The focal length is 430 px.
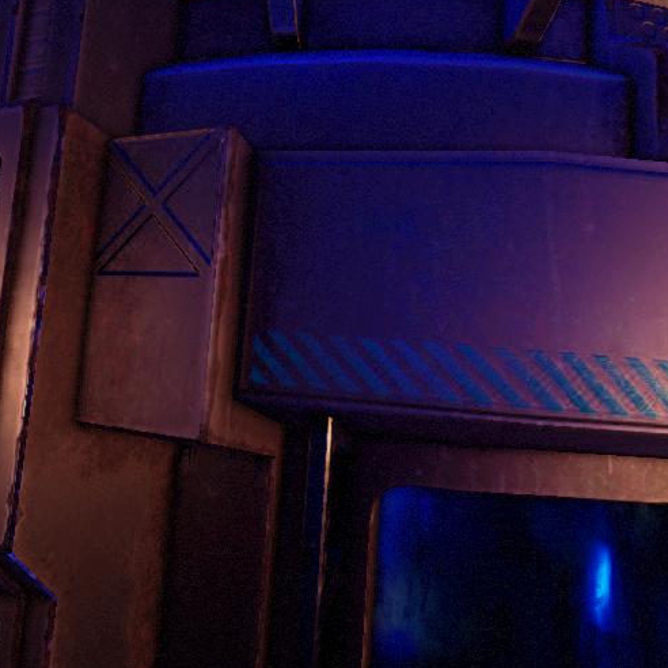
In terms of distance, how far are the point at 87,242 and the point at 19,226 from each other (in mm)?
148

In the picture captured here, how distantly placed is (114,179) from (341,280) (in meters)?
0.65

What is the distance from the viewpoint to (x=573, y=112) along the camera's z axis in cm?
128

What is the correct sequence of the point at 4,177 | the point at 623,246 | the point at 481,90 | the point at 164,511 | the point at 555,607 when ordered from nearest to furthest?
1. the point at 4,177
2. the point at 623,246
3. the point at 481,90
4. the point at 164,511
5. the point at 555,607

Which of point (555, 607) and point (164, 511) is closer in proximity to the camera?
point (164, 511)

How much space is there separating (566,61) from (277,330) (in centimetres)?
133

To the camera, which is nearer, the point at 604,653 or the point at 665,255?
the point at 665,255

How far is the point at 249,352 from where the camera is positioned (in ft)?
3.63

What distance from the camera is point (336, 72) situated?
1.25 meters

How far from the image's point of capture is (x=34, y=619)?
3.42 feet

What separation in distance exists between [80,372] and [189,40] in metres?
1.26

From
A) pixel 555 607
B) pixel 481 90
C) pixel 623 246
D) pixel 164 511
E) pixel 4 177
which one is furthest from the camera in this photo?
pixel 555 607

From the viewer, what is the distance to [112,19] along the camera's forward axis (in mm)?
1180

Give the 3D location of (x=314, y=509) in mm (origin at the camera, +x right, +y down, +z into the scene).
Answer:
(-60, 478, 1213)

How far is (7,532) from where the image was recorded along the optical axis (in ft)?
2.94

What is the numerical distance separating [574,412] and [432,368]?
0.33 meters

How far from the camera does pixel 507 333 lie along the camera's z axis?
1063 millimetres

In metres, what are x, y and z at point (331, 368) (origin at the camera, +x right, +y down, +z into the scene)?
(-0.01, 0.08, 1.09)

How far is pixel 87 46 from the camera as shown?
1.10m

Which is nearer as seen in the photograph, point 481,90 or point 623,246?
point 623,246

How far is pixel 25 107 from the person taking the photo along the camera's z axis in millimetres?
938

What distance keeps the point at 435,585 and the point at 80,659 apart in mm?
1278

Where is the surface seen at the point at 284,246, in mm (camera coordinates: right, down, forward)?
(-133, -229, 1113)
